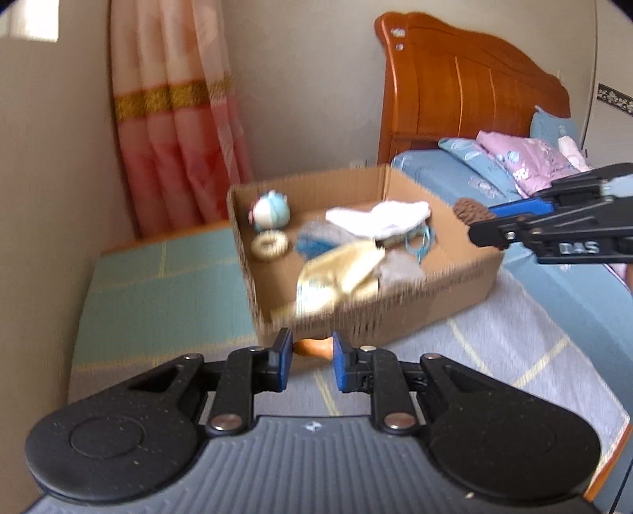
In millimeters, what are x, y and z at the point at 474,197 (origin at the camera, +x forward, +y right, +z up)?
(813, 511, 216)

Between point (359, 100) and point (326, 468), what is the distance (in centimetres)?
129.6

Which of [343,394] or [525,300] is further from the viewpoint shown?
[525,300]

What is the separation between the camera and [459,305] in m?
0.281

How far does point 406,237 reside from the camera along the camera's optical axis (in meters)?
0.361

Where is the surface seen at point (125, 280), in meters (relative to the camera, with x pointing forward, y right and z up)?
(0.334, -0.249, -0.020)

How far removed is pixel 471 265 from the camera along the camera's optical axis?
9.52 inches

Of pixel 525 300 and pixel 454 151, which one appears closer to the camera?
pixel 525 300

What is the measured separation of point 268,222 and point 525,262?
63.8cm

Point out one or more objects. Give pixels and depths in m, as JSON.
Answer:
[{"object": "white cloth", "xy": [376, 215], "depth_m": 0.355}, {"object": "open cardboard box", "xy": [396, 316], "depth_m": 0.243}, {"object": "checked mat", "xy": [158, 288], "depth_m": 0.326}, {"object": "curtain", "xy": [174, 130], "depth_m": 0.585}, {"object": "bed", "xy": [554, 276], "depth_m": 0.532}, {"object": "round blue-white plush", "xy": [272, 211], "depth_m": 0.375}]

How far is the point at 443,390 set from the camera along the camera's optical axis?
0.224 ft

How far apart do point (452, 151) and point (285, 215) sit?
0.985m

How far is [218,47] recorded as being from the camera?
55.7 centimetres

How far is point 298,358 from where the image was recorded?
9.06 inches

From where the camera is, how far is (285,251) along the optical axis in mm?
362

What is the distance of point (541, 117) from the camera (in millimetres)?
1092

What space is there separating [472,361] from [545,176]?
0.967 m
